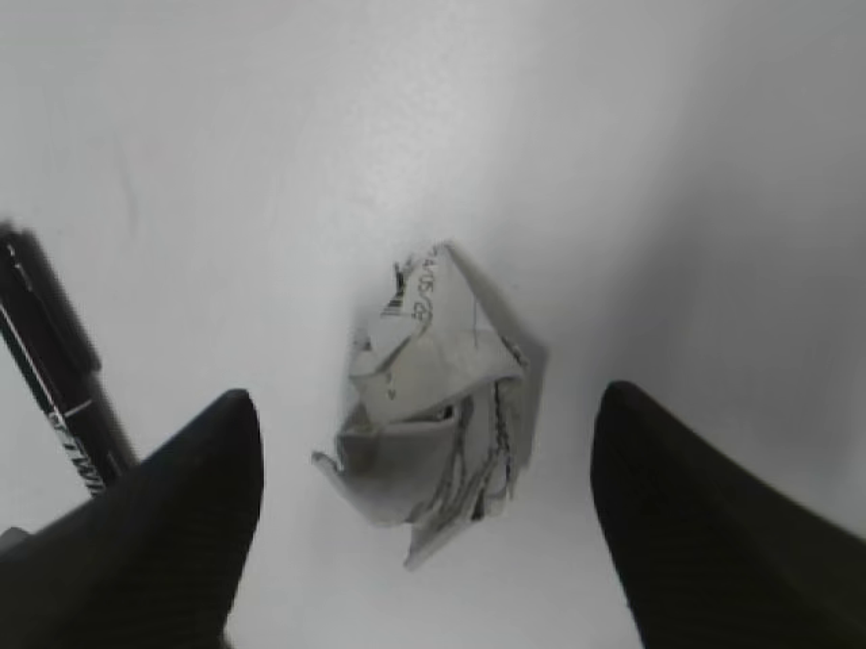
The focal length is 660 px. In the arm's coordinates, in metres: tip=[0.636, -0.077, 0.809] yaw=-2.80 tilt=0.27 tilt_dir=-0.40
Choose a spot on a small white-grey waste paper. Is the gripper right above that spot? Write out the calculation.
Small white-grey waste paper: at (425, 442)
Spot straight below the gripper: (435, 423)
Gap right in the image ≈ -0.002 m
Gap up in the image ≈ -0.003 m
Image right, in the arm's axes = (cos(yaw), sin(yaw)) = (cos(-2.80), sin(-2.80)) = (-0.942, -0.335)
Image up, in the arm's axes = (-sin(yaw), cos(yaw)) = (0.335, -0.942)
Move = gap right × image right + gap up × image up = -0.002 × (-0.942, -0.335) + (-0.003) × (0.335, -0.942) = (0.001, 0.003) m
Target = tip + move = (0.636, -0.077) + (0.001, 0.003) = (0.637, -0.074) m
Distance to move = √(0.001² + 0.003²) = 0.003 m
Lined up (within 0.02 m)? 0.003 < 0.02, so yes
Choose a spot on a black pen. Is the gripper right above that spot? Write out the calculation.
Black pen: at (58, 364)
Spot straight below the gripper: (435, 423)
Gap right in the image ≈ -0.094 m
Gap up in the image ≈ 0.001 m
Image right, in the arm's axes = (cos(yaw), sin(yaw)) = (cos(-2.80), sin(-2.80)) = (-0.942, -0.335)
Image up, in the arm's axes = (-sin(yaw), cos(yaw)) = (0.335, -0.942)
Move = gap right × image right + gap up × image up = -0.094 × (-0.942, -0.335) + 0.001 × (0.335, -0.942) = (0.089, 0.031) m
Target = tip + move = (0.636, -0.077) + (0.089, 0.031) = (0.725, -0.046) m
Distance to move = √(0.089² + 0.031²) = 0.094 m
Lined up (within 0.02 m)? 0.094 ≥ 0.02, so no
